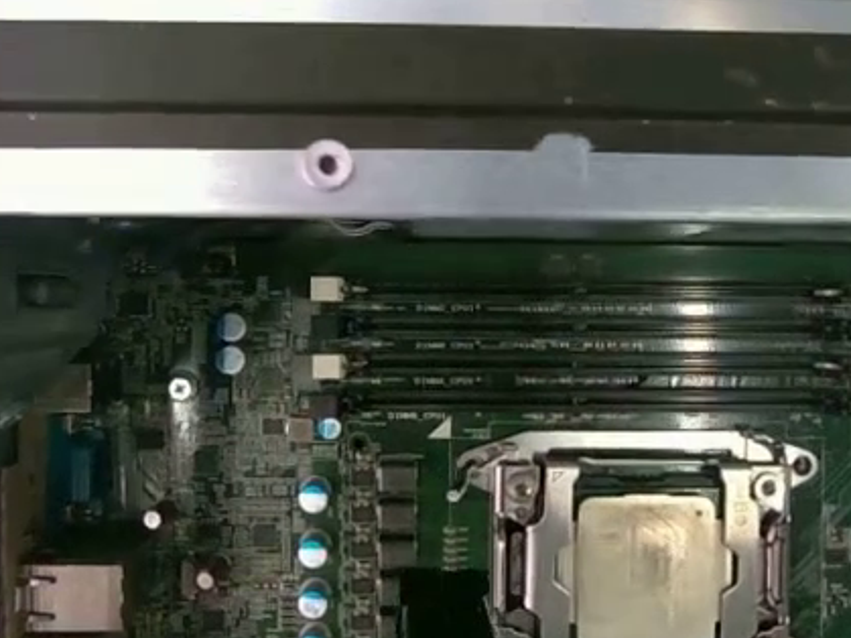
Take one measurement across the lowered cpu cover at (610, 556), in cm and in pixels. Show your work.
Actual size ~ 8.3 cm
Endpoints: (487, 555), (786, 558)
Size in pixels = sqrt((786 - 487)**2 + (558 - 555)**2) = 299 px
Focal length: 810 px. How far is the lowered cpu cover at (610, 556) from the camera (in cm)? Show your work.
Depth = focal length * actual size / size in pixels = 810 * 8.3 / 299 = 22.5 cm
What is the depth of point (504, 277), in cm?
22.6
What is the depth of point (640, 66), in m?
0.08
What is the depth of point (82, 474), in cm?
21.7
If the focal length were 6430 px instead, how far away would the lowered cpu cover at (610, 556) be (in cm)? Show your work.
Depth = focal length * actual size / size in pixels = 6430 * 8.3 / 299 = 178.5 cm
